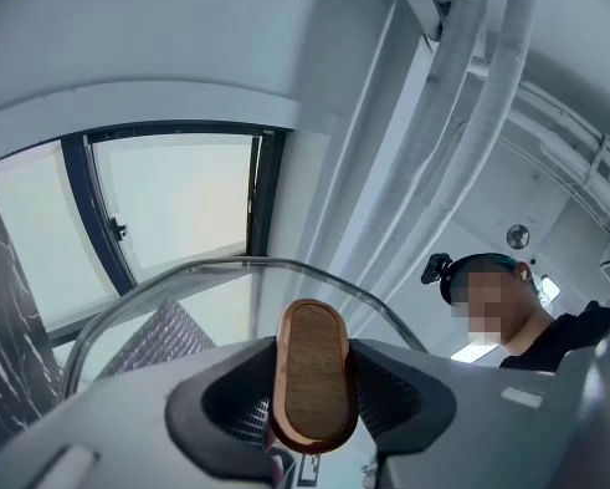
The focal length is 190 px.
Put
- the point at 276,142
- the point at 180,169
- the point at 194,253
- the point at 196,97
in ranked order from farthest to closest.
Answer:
the point at 194,253
the point at 276,142
the point at 180,169
the point at 196,97

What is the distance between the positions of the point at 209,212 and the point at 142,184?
35.8cm

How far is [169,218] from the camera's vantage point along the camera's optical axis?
2.622 ft

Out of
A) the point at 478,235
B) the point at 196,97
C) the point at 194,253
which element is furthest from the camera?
the point at 478,235

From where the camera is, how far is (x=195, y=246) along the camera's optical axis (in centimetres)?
99.4

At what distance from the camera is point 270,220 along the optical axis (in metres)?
1.190

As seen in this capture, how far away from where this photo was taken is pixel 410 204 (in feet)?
2.469

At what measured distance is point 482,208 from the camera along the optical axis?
132.2 centimetres

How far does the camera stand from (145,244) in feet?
2.556

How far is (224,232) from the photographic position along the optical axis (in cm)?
107.2

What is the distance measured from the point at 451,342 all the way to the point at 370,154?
2.012 m

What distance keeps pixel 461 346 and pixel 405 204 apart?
179.6 cm

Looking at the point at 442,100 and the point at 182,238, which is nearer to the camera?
the point at 442,100

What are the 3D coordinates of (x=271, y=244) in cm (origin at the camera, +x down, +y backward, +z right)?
(-0.1, -126.9, -23.0)

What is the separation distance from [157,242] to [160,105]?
727mm

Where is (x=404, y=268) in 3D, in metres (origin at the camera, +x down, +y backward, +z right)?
(0.114, -0.840, 0.485)

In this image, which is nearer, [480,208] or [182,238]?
[182,238]

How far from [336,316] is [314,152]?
0.807m

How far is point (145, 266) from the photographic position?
2.746 feet

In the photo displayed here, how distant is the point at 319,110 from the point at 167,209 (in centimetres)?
78.9

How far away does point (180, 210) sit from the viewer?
81.8cm

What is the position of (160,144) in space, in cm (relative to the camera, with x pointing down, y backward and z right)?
(-39.8, -59.4, -57.5)
